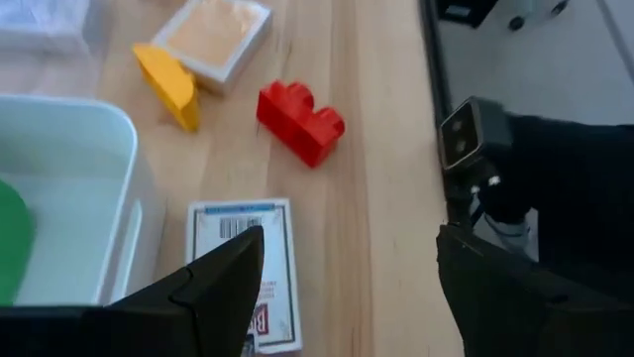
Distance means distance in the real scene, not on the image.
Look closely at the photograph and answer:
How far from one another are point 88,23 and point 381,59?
247 millimetres

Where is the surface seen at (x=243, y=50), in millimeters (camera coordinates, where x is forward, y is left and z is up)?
(257, 62, 106)

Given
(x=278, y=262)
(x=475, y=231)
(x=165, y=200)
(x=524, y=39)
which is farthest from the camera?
(x=524, y=39)

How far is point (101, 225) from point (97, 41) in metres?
0.158

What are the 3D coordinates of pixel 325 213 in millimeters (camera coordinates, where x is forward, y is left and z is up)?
(234, -4, -23)

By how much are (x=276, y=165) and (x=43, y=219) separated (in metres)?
0.152

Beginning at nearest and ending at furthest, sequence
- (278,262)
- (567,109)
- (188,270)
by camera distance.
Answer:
(188,270), (278,262), (567,109)

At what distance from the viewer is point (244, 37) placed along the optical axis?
10.36 inches

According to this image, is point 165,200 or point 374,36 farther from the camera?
point 374,36

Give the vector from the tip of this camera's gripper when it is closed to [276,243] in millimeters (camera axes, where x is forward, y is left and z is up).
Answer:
(92, 37, -20)

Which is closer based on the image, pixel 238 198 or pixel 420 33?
pixel 238 198

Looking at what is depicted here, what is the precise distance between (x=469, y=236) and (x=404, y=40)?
0.928ft

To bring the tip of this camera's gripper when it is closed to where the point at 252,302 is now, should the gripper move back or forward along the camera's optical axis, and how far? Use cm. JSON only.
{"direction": "back", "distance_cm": 1.8}

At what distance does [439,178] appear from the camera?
263 millimetres

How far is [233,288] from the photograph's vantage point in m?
0.077

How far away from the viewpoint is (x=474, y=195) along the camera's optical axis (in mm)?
243

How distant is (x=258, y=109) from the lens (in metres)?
0.244

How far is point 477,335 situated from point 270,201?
152mm

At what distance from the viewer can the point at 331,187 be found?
0.798 feet

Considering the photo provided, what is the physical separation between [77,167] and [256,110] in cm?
12.6

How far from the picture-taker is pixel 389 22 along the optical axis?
1.080 feet

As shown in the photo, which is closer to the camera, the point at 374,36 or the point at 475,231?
the point at 475,231

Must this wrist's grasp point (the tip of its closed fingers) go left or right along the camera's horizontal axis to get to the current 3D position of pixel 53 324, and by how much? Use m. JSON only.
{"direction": "left", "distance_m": 0.039}

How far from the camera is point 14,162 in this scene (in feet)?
0.633

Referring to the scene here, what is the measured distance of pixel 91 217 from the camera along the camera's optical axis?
8.05 inches

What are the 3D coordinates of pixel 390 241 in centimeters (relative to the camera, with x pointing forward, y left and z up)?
(23.4, -5.2, -4.4)

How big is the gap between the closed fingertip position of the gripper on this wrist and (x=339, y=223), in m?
0.124
